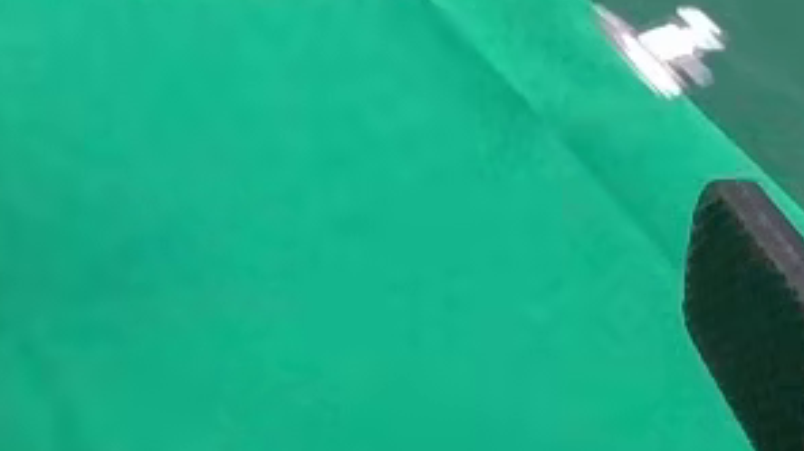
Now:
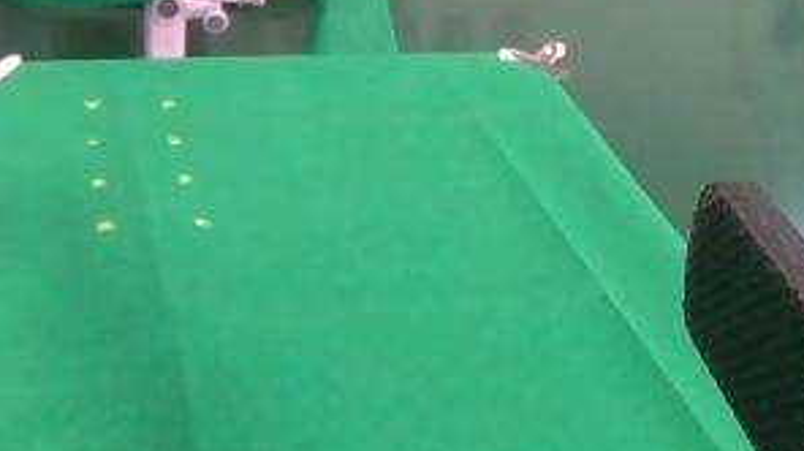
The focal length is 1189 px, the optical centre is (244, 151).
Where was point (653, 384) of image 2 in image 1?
[410, 3]
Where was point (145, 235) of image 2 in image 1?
out of view
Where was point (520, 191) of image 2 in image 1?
out of view
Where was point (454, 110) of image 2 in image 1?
out of view
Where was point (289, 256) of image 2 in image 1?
out of view
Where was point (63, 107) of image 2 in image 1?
out of view
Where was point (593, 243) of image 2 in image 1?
out of view
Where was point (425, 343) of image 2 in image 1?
[178, 21]
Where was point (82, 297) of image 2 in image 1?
out of view
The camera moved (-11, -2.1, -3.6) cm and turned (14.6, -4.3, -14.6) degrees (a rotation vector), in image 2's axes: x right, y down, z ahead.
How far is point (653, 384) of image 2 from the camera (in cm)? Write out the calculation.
Match in image 1: (410, 3)
Lens distortion: small
Corrected for the turn = (410, 3) rotated by (-14.6, 4.3, 14.6) degrees = (497, 364)
Parallax in x = 497 - 653 = -156 px
Pixels from centre = 497 - 244 = 253 px
Depth = (focal length * move right - pixels from centre * move ahead) / parallax = (1189 * (-11) - 253 * (-3.6)) / (-156) = (-13079 - (-910.8)) / (-156) = -12168.2 / (-156) = 78.0 cm
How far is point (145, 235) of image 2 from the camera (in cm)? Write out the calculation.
Match in image 1: out of view, so can't triangulate
Estimated depth ≈ 90.2 cm
